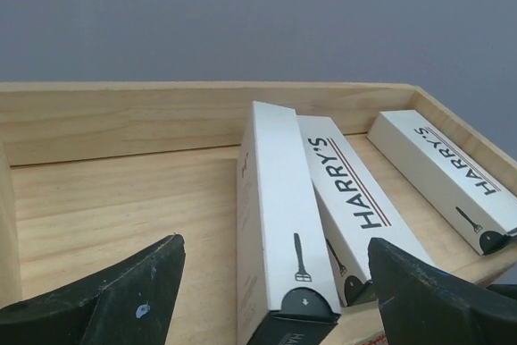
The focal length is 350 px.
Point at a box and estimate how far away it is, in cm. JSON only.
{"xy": [480, 208], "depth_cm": 28.6}
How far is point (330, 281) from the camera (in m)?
0.159
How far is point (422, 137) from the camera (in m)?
0.341
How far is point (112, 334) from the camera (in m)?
0.087
